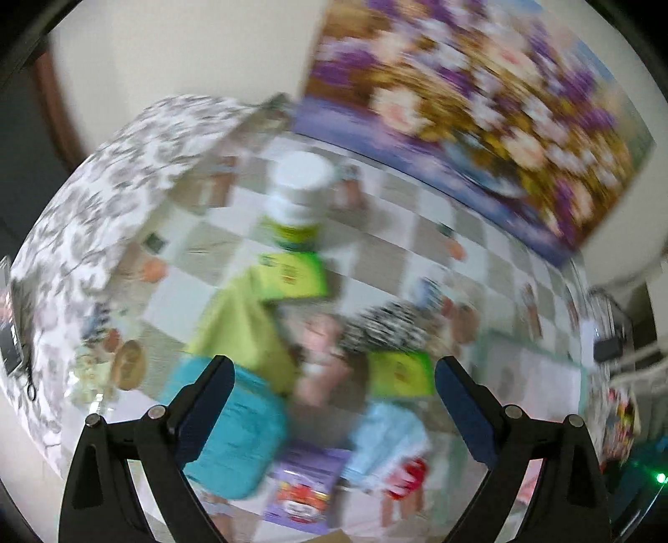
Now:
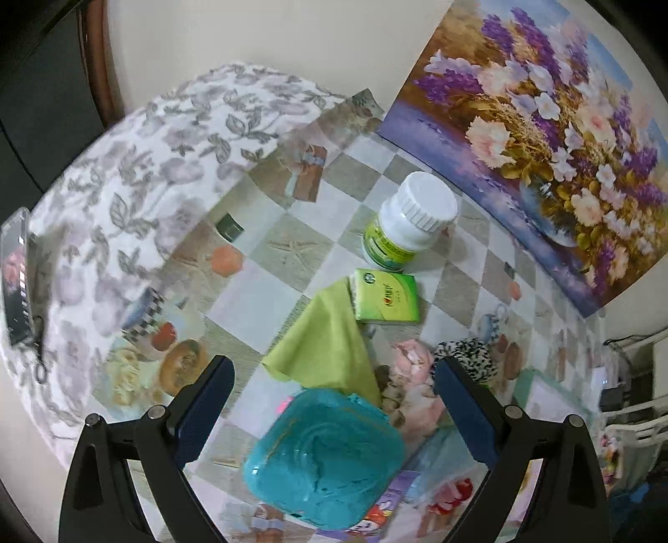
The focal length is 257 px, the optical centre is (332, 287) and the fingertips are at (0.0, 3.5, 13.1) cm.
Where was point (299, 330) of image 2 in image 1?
[213, 319]
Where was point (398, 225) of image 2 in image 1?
[280, 206]
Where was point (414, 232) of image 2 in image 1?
[294, 208]
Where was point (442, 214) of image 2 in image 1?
[310, 183]
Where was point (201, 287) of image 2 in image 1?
[136, 296]
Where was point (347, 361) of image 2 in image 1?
[255, 341]
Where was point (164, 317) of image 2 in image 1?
[110, 325]
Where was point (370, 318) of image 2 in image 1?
[273, 298]
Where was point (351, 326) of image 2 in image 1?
[255, 307]
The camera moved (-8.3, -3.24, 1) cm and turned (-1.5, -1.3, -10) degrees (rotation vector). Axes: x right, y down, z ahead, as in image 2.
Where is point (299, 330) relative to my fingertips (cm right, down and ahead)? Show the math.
In image 1: (213, 319)
Lens distortion: too large to triangulate
Estimated depth ≈ 21.6 cm
Right of the camera ≈ -2.9 cm
Down from the camera ≈ 3.7 cm
Offset = (right, down, depth) - fingertips = (-2.9, 3.7, 21.6) - (0.0, 3.5, 13.1) = (-2.9, 0.2, 8.5) cm
Between the fingers? no
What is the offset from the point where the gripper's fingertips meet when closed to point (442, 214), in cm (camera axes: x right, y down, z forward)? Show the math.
In image 1: (310, 183)
Lens distortion: too large to triangulate
Estimated depth ≈ 17.7 cm
Right of the camera ≈ 8.3 cm
Down from the camera ≈ -5.6 cm
Offset = (right, down, depth) - fingertips = (8.3, -5.6, 17.7) - (0.0, 3.5, 13.1) = (8.3, -9.1, 4.6) cm
Between the fingers? no
